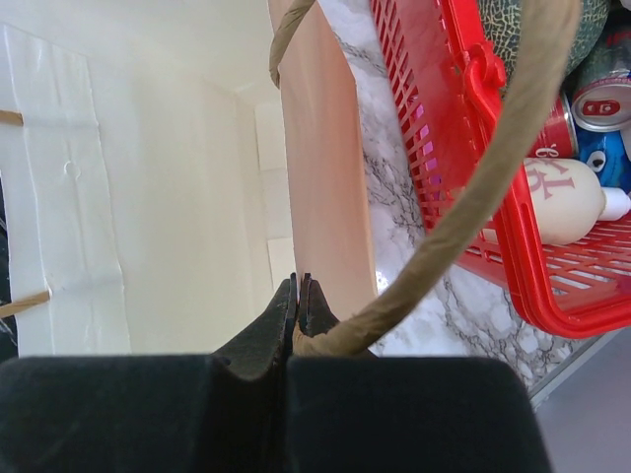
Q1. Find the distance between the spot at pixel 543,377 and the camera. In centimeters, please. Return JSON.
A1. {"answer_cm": 44.9}

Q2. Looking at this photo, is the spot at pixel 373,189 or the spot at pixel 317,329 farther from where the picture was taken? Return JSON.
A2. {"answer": "spot at pixel 373,189"}

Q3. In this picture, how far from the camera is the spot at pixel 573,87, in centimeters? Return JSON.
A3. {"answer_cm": 33.0}

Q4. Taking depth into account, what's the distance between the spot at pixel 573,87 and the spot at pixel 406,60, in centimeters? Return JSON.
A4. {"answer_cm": 14.5}

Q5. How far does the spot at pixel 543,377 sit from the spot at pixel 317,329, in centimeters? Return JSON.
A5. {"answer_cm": 46.4}

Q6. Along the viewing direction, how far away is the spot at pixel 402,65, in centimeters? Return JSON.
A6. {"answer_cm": 35.7}

